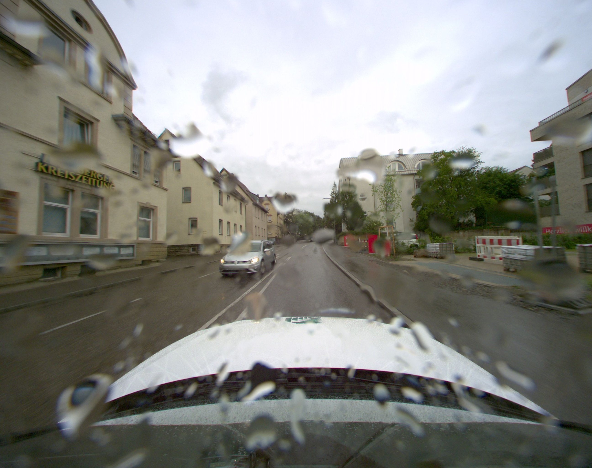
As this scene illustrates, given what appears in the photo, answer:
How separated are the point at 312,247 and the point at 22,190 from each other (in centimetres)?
2634

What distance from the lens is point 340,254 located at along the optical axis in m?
16.5

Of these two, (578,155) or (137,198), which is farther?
(578,155)

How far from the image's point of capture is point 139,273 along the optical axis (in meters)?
10.7

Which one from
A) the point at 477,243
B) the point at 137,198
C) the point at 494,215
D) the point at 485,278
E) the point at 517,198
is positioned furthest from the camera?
the point at 494,215

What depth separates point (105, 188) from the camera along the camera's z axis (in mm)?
10400

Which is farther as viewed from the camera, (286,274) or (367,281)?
(286,274)

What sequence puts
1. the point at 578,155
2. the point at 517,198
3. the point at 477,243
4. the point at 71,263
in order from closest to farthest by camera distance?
1. the point at 71,263
2. the point at 477,243
3. the point at 578,155
4. the point at 517,198

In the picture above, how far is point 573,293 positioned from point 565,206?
82.9ft

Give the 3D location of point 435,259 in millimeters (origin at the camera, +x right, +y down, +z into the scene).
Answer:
(7040, 1348, 11512)

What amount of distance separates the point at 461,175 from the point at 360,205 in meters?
13.6

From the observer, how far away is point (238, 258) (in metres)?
9.02

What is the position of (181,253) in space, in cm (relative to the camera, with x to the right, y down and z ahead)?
(-1139, 193, 2132)

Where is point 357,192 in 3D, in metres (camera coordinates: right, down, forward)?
(9.11, -6.39, 35.41)

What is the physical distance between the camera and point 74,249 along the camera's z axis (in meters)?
9.06

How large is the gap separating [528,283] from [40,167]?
1570 centimetres

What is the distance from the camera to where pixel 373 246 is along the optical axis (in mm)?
16232

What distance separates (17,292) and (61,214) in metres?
3.38

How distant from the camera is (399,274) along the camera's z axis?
765 centimetres

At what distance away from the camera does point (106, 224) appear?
34.4ft

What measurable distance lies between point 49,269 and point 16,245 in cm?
157

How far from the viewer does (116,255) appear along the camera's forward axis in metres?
10.9
